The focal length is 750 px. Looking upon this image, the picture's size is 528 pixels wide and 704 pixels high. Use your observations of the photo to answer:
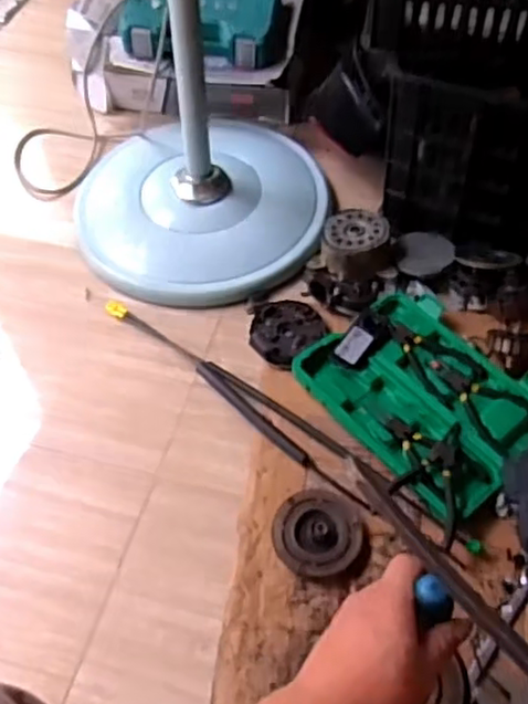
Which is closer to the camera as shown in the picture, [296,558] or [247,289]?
[296,558]

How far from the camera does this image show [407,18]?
935 mm

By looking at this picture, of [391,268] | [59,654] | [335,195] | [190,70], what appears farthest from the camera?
[335,195]

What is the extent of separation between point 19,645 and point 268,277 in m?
0.586

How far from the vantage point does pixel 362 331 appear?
3.309 feet

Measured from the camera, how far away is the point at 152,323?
110.0cm

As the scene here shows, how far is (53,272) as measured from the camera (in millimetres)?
1165

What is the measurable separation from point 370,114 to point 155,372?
0.539 metres

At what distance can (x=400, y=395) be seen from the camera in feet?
3.200

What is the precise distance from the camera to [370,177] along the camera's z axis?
1.237m

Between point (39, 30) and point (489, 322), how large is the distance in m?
1.178

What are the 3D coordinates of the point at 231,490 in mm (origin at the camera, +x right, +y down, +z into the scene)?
(-40, 171, 928)

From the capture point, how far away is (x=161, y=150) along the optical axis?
126.7 centimetres

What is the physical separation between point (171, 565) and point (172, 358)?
30.1 centimetres

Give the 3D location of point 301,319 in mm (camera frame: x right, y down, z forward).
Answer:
(53, -45, 1057)

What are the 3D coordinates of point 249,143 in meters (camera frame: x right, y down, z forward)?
(-0.025, -0.362, 1.299)

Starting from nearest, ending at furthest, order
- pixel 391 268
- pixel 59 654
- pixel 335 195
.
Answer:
pixel 59 654 → pixel 391 268 → pixel 335 195

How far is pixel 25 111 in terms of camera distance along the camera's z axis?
1588 millimetres

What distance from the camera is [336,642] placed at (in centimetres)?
45.2

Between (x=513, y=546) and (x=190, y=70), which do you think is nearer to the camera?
(x=513, y=546)

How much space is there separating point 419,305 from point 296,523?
36.9 cm

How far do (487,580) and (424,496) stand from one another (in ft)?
0.381

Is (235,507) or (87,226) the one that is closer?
(235,507)
